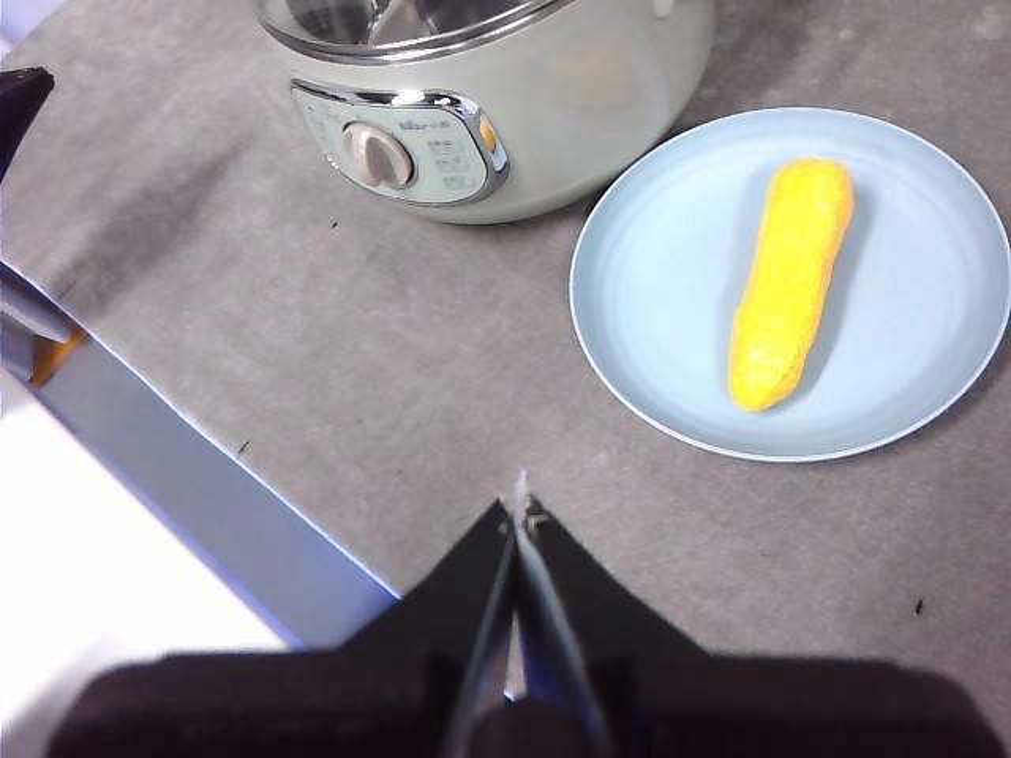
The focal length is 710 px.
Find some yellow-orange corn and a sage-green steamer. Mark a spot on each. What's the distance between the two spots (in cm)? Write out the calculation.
Yellow-orange corn: pixel (790, 277), depth ~ 32.6 cm
Sage-green steamer: pixel (601, 95), depth ~ 34.6 cm
Difference across the image ~ 12.4 cm
Depth difference = 34.6 - 32.6 = 2.0 cm
Distance = sqrt(difference across the image**2 + depth difference**2) = sqrt(12.4**2 + 2.0**2) = 12.6 cm
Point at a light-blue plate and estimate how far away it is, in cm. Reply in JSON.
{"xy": [648, 302], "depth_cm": 37.5}
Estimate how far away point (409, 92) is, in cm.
32.6
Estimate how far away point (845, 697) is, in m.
0.055
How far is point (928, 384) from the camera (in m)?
0.314
